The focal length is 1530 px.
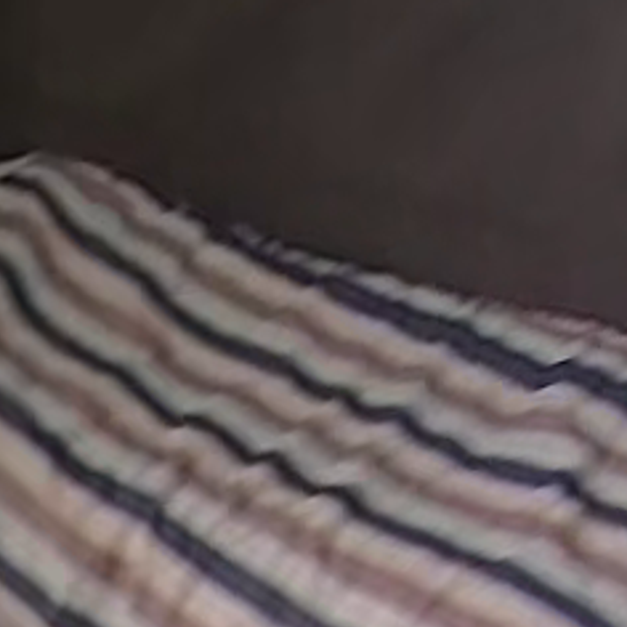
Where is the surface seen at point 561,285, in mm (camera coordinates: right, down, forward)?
(158, -17, 997)

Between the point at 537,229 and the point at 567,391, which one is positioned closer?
the point at 567,391

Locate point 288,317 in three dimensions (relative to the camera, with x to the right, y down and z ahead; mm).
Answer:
(-15, 3, 905)

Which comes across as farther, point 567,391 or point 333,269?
point 333,269

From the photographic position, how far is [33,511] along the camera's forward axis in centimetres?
78.4

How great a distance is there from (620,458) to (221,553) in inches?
7.96

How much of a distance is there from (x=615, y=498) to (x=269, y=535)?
0.168 meters

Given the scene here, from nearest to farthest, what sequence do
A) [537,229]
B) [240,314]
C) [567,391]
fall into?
[567,391] < [240,314] < [537,229]

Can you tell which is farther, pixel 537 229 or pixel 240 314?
pixel 537 229

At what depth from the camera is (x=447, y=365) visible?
33.47 inches

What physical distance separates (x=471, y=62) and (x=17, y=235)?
30.8 centimetres

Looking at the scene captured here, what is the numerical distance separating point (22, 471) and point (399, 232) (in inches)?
13.49

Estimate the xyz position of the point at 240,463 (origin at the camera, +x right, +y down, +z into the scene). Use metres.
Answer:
(-0.038, 0.078, 0.794)

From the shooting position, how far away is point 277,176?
1.029m

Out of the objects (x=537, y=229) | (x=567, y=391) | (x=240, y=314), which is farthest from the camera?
(x=537, y=229)

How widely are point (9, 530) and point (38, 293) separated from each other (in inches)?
7.26

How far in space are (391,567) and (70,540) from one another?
0.170m

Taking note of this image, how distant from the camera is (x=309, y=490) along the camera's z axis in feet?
2.526

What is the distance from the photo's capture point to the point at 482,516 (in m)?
0.740

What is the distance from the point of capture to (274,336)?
2.935ft

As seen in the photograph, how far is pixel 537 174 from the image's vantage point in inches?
39.41

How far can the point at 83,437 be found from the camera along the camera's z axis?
817 mm

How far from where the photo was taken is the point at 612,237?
981 millimetres
